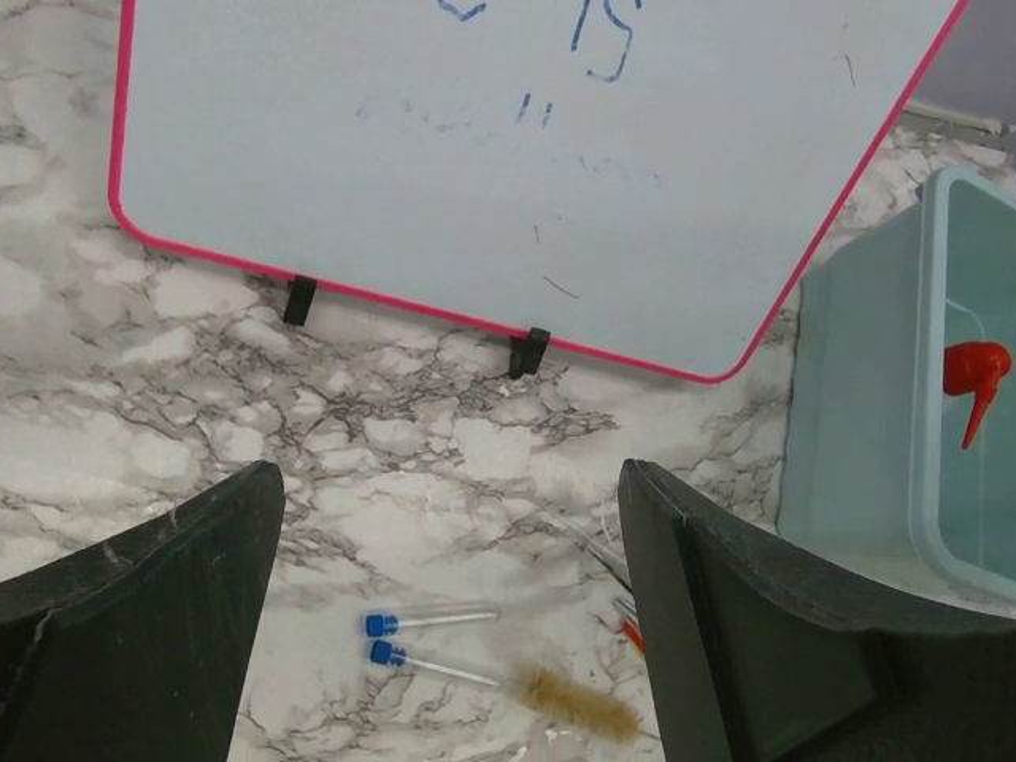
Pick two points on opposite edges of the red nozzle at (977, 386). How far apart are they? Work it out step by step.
Real span ≈ 5.8 cm
Endpoints: (977, 342), (977, 431)
Span in pixels = 431 − 342 = 89 px
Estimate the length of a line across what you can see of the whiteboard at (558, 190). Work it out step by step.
Real span ≈ 43.3 cm
Endpoints: (111, 190), (846, 190)
Span in pixels = 846 − 111 = 735 px
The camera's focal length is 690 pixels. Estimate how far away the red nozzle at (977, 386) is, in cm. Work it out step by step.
Depth = focal length × real span / span in pixels = 690 × 5.8 / 89 = 45.0 cm
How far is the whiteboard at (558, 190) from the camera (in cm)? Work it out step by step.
Depth = focal length × real span / span in pixels = 690 × 43.3 / 735 = 40.6 cm
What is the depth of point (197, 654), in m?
0.102
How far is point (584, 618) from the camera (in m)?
0.458
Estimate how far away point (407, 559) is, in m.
0.423
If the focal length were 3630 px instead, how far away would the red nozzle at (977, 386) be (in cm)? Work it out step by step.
Depth = focal length × real span / span in pixels = 3630 × 5.8 / 89 = 236.6 cm
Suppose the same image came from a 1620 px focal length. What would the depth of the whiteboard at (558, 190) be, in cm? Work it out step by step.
Depth = focal length × real span / span in pixels = 1620 × 43.3 / 735 = 95.4 cm
